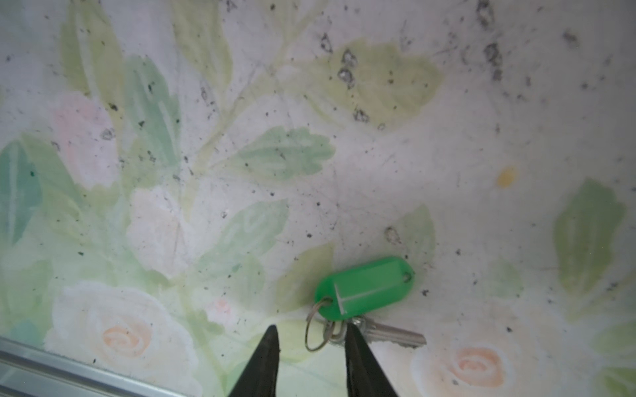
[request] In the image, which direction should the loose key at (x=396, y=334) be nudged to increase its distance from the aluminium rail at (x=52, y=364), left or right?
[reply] right
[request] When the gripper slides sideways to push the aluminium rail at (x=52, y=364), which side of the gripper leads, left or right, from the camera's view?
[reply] left
